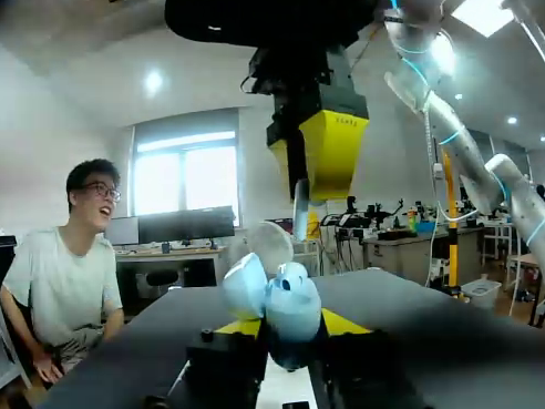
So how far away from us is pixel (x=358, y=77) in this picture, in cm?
237.9 centimetres.
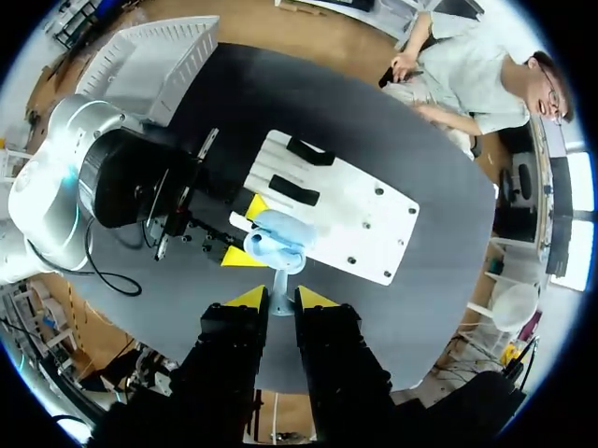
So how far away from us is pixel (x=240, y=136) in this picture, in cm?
28.7 centimetres.
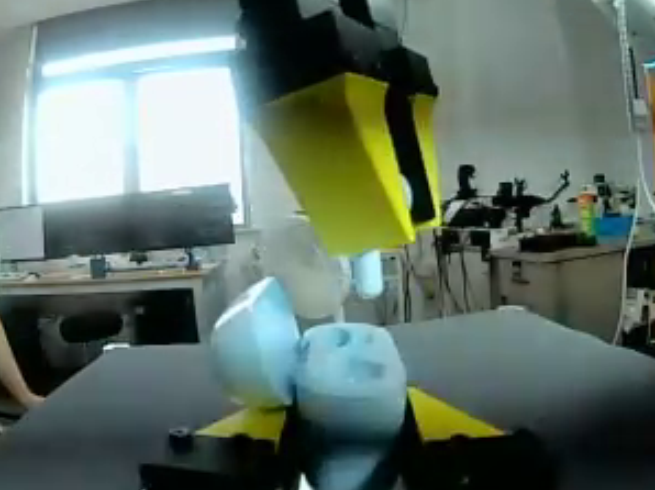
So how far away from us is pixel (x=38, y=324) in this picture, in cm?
234.2 centimetres.
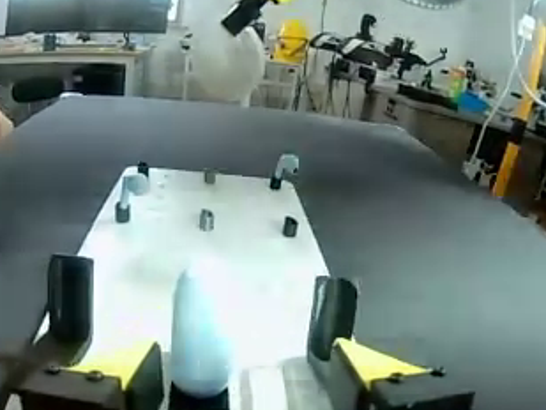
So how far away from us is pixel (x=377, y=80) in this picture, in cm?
181.7 centimetres.
